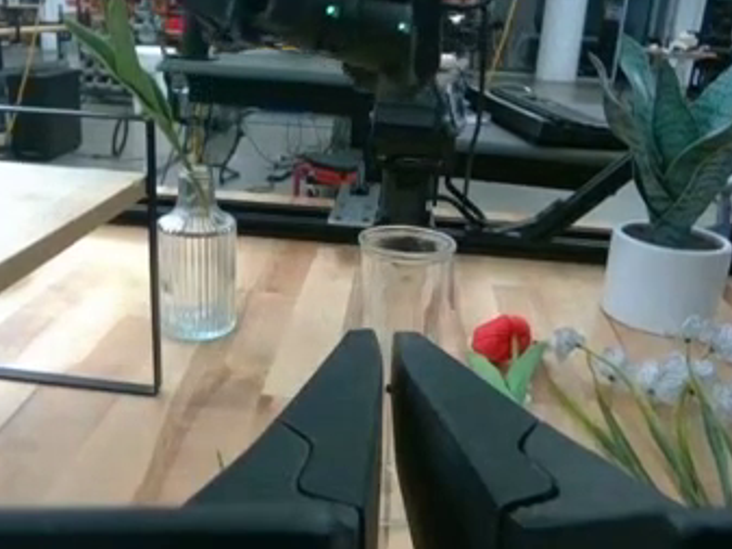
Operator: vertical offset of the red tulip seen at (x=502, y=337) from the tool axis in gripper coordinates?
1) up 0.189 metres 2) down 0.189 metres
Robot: 2
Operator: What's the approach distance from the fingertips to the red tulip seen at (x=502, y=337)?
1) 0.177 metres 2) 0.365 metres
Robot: 2
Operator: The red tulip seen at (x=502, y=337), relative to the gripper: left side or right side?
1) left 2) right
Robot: 2
